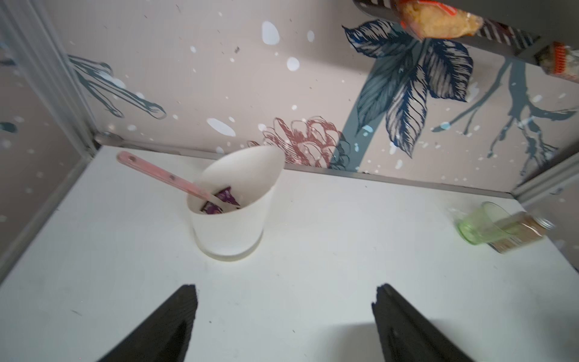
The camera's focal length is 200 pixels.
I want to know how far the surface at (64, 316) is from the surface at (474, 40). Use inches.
It comes to 22.2 inches.

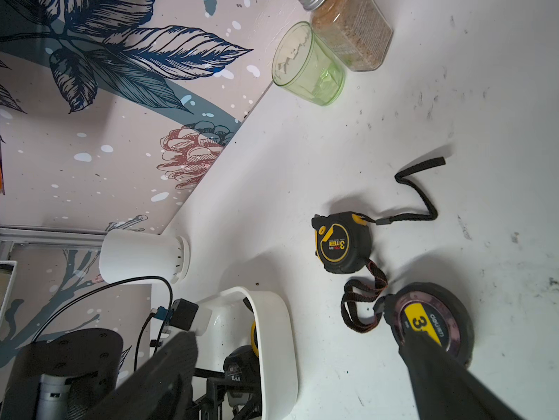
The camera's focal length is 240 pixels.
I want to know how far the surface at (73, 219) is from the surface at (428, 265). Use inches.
It comes to 37.8 inches.

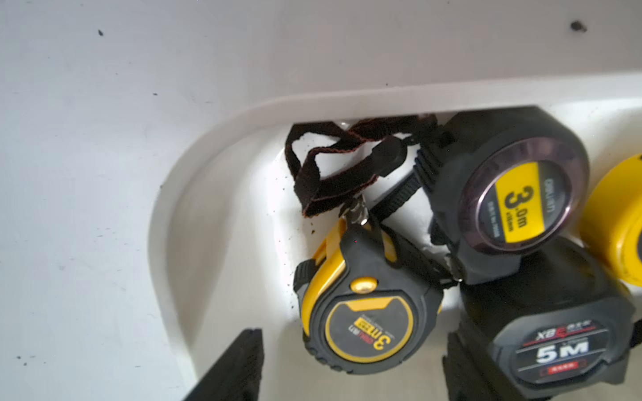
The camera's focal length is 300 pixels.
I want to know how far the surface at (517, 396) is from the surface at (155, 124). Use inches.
It comes to 6.5 inches.

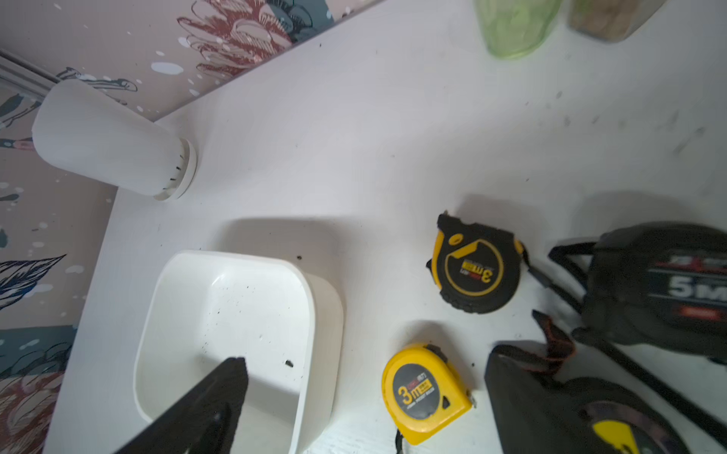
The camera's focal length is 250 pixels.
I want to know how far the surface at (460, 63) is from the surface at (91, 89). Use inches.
It comes to 18.8 inches.

